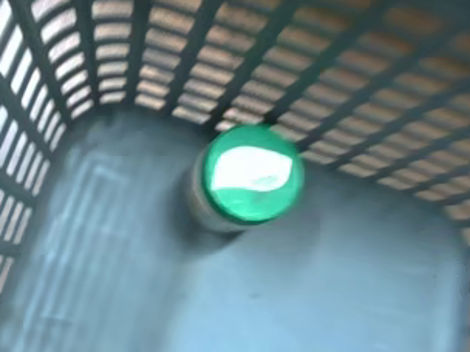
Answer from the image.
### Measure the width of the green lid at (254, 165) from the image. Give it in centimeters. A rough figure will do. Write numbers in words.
Seven centimetres

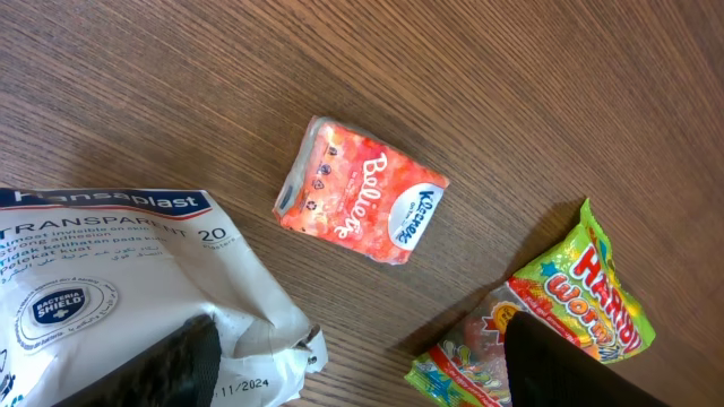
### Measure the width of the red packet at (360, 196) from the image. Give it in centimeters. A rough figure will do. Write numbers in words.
Seven centimetres

